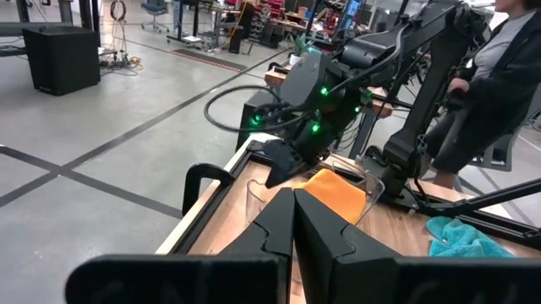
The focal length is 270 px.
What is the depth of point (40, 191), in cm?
159.0
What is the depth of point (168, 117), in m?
2.762
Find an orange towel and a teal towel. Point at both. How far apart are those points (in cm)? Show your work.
Orange towel: at (336, 193), depth ≈ 46.0 cm
Teal towel: at (462, 241), depth ≈ 53.4 cm
Difference in the image plane ≈ 28.8 cm
Depth difference = 53.4 - 46.0 = 7.4 cm
Total distance = sqrt(difference in the image plane^2 + depth difference^2) = sqrt(28.8^2 + 7.4^2) = 29.7 cm
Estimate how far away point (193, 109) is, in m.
3.081
